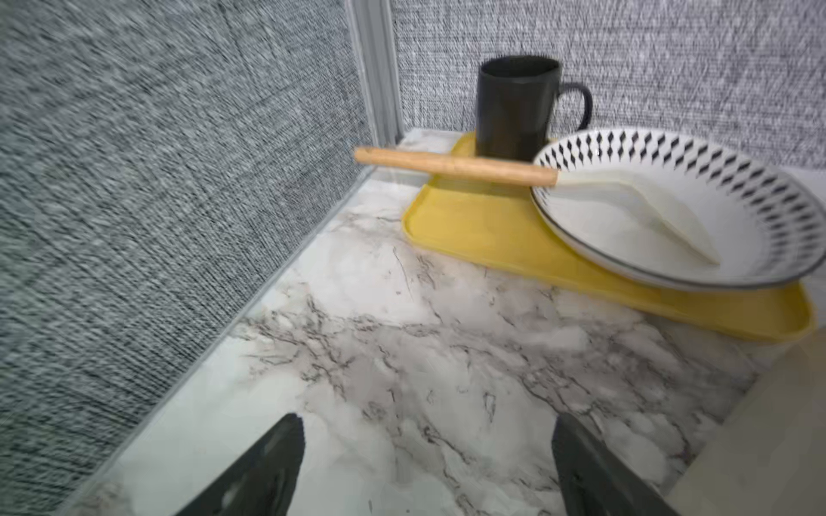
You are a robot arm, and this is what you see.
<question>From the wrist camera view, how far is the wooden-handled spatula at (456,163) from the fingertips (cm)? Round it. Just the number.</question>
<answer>21</answer>
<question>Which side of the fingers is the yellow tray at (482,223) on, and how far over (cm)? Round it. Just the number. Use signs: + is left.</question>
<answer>-5</answer>
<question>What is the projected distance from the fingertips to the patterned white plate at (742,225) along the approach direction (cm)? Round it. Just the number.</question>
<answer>15</answer>
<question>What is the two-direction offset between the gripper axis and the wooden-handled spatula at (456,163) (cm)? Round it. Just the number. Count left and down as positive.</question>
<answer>(-3, -5)</answer>
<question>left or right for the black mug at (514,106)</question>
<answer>right</answer>
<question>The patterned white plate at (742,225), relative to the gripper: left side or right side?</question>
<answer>right</answer>
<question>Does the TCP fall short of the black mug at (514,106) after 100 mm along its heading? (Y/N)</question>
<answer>Y</answer>
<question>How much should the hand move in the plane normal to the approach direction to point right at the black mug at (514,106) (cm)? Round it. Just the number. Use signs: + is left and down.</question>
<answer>(-9, -9)</answer>
